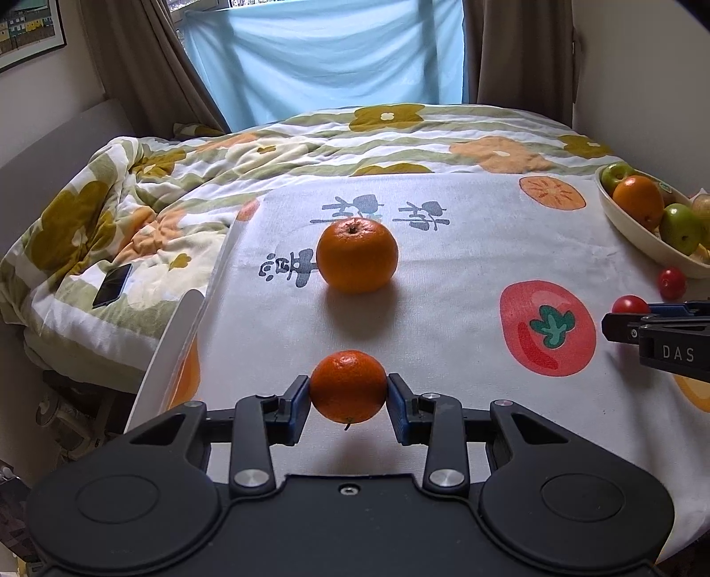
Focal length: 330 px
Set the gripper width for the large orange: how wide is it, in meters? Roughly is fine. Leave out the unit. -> 0.06
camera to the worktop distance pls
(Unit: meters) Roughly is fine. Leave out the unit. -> 0.26
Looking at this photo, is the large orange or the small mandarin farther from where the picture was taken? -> large orange
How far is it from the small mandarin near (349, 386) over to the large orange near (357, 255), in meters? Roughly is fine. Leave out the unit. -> 0.11
